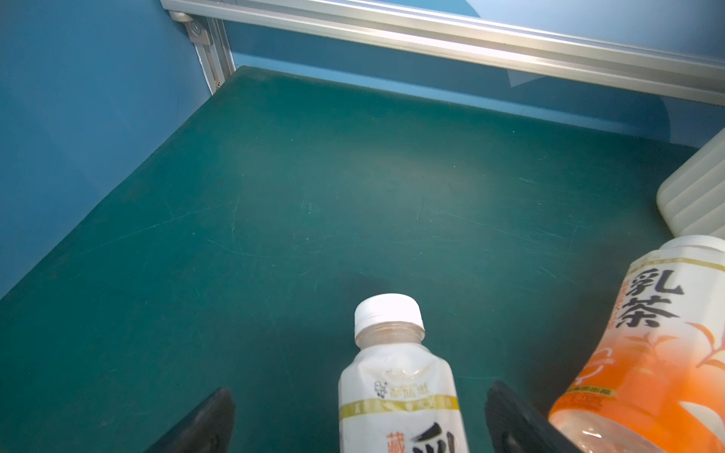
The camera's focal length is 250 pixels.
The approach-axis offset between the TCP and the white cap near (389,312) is 5 cm.
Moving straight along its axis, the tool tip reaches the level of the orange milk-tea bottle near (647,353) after 3 cm.
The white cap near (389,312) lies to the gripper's right.
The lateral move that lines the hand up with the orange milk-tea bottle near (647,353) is 15 cm to the right.
